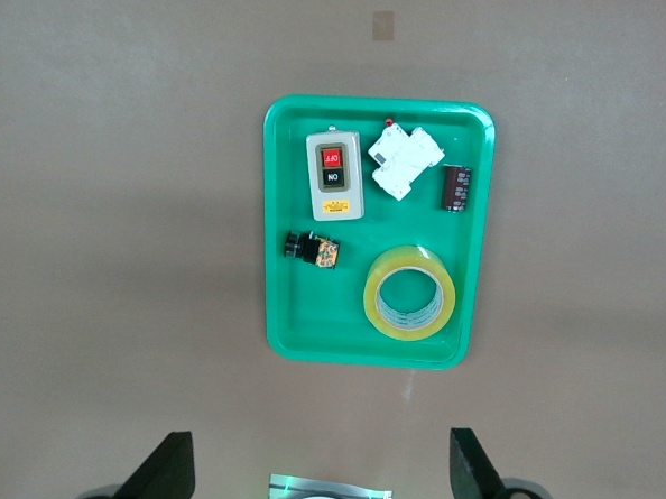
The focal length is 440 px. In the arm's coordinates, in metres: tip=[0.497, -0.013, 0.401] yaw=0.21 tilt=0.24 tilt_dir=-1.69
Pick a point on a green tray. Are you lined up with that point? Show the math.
Green tray: at (316, 322)
Where the gripper would land: (367, 222)
Offset right in the picture: about -0.070 m
Offset up in the picture: about -0.137 m
Picture right, in the arm's axes = (cos(yaw), sin(yaw)) = (cos(0.21), sin(0.21)) = (0.978, 0.208)
Picture up, in the arm's axes = (-sin(yaw), cos(yaw)) = (-0.208, 0.978)
Move = offset right * picture right + offset up * picture up = -0.070 * (0.978, 0.208) + (-0.137) * (-0.208, 0.978) = (-0.040, -0.149) m
Goal = tip + move = (0.497, -0.013) + (-0.040, -0.149) = (0.457, -0.162) m
Length of the move = sqrt((-0.040)^2 + (-0.149)^2) = 0.154 m
Lined up (within 0.02 m)? 0.154 >= 0.02, so no
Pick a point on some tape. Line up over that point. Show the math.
Tape: at (400, 325)
Where the gripper would land: (367, 222)
Offset right in the picture: about 0.043 m
Offset up in the picture: about -0.124 m
Picture right, in the arm's axes = (cos(yaw), sin(yaw)) = (cos(0.21), sin(0.21)) = (0.978, 0.208)
Picture up, in the arm's axes = (-sin(yaw), cos(yaw)) = (-0.208, 0.978)
Move = offset right * picture right + offset up * picture up = 0.043 * (0.978, 0.208) + (-0.124) * (-0.208, 0.978) = (0.068, -0.112) m
Goal = tip + move = (0.497, -0.013) + (0.068, -0.112) = (0.565, -0.125) m
Length of the move = sqrt(0.068^2 + (-0.112)^2) = 0.131 m
Lined up before the move (within 0.02 m)? 0.131 >= 0.02, so no
